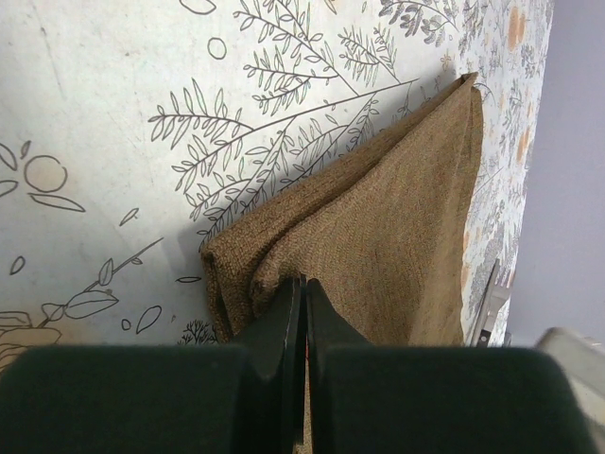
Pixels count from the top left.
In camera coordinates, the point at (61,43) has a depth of 8.1 centimetres.
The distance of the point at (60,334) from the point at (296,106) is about 9.8 centimetres.
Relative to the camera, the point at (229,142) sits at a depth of 11.9 centimetres.
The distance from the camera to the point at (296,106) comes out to 14.2 centimetres.
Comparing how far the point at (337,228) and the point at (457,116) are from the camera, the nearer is the point at (337,228).
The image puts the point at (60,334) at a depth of 8.9 centimetres.
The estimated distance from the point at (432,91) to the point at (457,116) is 2.2 centimetres.
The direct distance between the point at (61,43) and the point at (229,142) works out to 4.8 centimetres.
